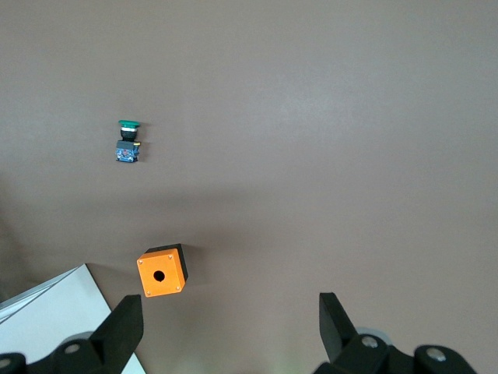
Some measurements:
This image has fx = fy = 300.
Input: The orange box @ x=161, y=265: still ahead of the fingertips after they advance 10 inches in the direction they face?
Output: yep
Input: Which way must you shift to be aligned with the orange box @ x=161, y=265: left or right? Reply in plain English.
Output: Hmm, left.
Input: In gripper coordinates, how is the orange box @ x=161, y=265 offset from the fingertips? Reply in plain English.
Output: Shift 6.1 inches to the left, 5.2 inches down and 15.5 inches forward.
